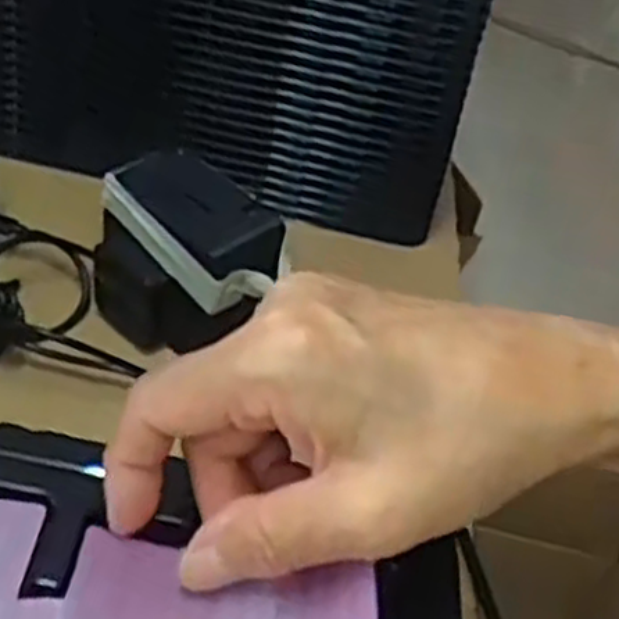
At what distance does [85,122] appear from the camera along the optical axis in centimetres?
55.6

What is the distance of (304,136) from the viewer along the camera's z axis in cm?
54.2

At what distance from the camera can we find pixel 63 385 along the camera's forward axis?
457mm

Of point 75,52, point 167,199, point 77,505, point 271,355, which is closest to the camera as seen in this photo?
point 271,355

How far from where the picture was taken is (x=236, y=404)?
0.269 meters

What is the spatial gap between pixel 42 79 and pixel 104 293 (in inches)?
5.68

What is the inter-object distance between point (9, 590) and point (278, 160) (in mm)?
321

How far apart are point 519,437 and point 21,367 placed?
262 mm

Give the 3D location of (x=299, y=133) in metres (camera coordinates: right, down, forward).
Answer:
(-0.006, -0.095, 0.541)

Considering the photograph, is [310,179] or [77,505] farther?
[310,179]

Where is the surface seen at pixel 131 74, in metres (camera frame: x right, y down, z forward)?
(-0.096, -0.126, 0.531)

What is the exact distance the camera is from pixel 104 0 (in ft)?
1.653

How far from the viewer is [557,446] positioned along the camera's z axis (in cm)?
27.2

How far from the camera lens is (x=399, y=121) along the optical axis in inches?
20.86

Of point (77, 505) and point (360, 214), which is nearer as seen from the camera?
point (77, 505)

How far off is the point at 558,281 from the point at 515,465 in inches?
75.95

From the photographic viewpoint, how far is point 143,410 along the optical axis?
27.7 cm

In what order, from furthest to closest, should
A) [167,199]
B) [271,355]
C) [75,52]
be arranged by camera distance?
1. [75,52]
2. [167,199]
3. [271,355]

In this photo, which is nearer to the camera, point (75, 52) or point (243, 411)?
point (243, 411)

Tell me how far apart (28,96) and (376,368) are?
0.358 metres

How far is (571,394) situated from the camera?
0.276 meters

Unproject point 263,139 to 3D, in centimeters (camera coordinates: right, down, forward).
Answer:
(-2.5, -9.3, 54.6)

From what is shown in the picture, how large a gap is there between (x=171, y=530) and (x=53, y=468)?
4.1 centimetres
